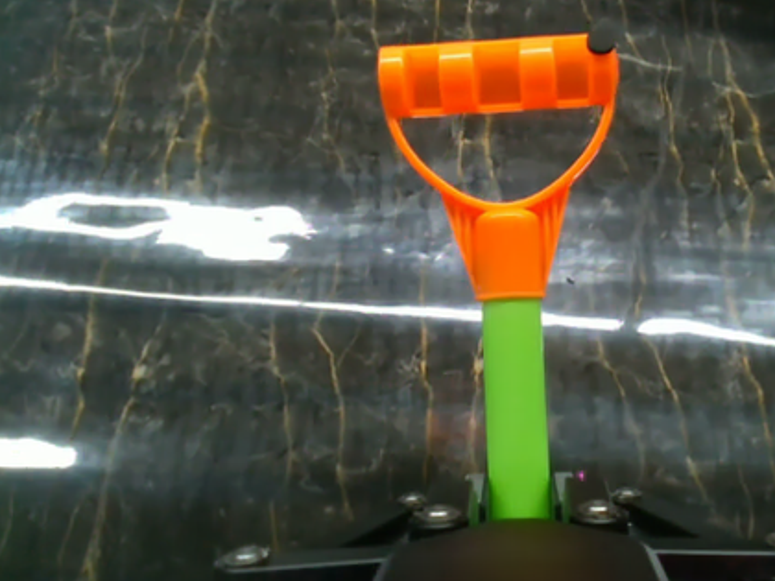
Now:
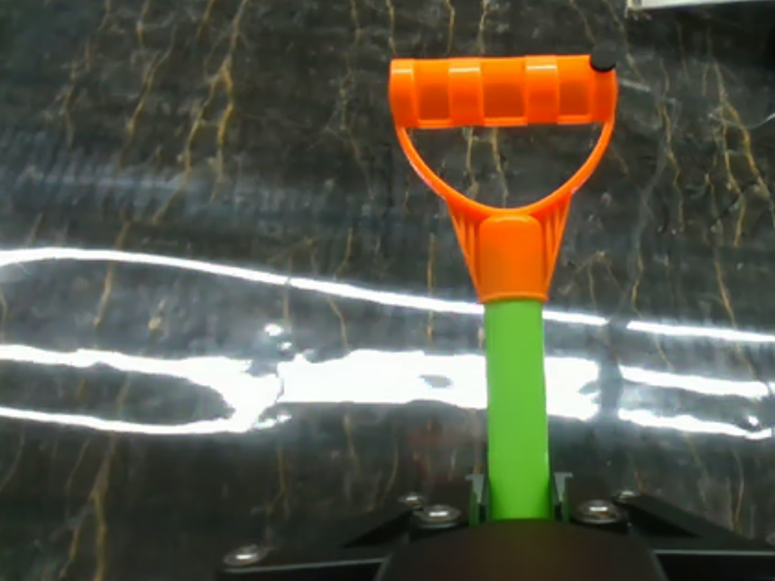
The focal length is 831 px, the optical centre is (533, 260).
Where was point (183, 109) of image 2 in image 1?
[158, 125]
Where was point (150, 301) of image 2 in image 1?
[133, 347]
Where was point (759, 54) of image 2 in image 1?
[769, 22]
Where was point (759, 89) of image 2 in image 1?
[768, 66]
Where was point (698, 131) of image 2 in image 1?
[703, 119]
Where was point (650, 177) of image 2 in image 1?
[652, 176]
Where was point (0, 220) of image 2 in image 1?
out of view
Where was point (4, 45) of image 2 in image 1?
out of view
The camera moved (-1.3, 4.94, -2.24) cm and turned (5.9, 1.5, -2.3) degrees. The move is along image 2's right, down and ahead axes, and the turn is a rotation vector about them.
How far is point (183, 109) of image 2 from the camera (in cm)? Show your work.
Same point in image 1: (158, 125)
Lens distortion: small
With the camera's turn undone = (158, 125) rotated by (-5.9, -1.5, 2.3) degrees = (140, 195)
Parallax in y = 195 - 109 = 86 px
Pixels from centre = 195 - 260 = -65 px
Depth = (focal length · move down - pixels from centre · move ahead) / parallax = (831 · 4.94 - (-65) · (-2.24)) / 86 = (4105.14 - 145.6) / 86 = 3959.54 / 86 = 46.0 cm
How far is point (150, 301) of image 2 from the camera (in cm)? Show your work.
Same point in image 1: (133, 347)
Lens distortion: small
With the camera's turn undone = (133, 347) rotated by (-5.9, -1.5, 2.3) degrees = (94, 419)
Parallax in y = 419 - 301 = 118 px
Pixels from centre = 419 - 260 = 159 px
Depth = (focal length · move down - pixels from centre · move ahead) / parallax = (831 · 4.94 - 159 · (-2.24)) / 118 = (4105.14 - (-356.16)) / 118 = 4461.3 / 118 = 37.8 cm
